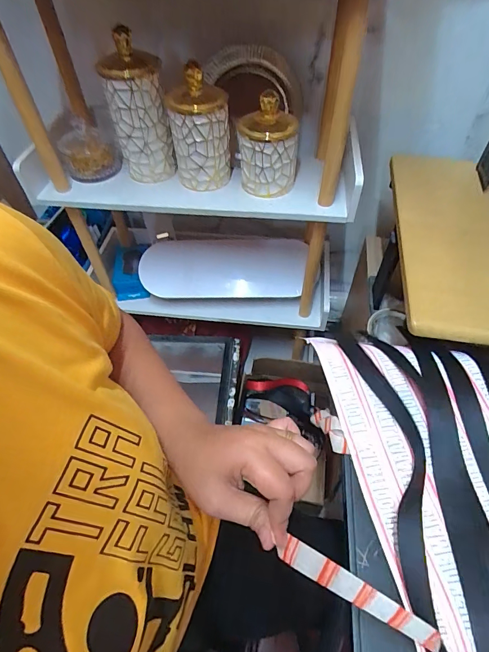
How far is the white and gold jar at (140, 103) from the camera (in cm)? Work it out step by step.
Opposite edges: (118, 23), (164, 181)
Actual span ≈ 28.3 cm
Span in pixels = √((164 − 118)² + (181 − 23)²) = 165 px
Focal length ≈ 370 px
Distance = focal length × actual span / span in pixels = 370 × 28.3 / 165 = 63.5 cm
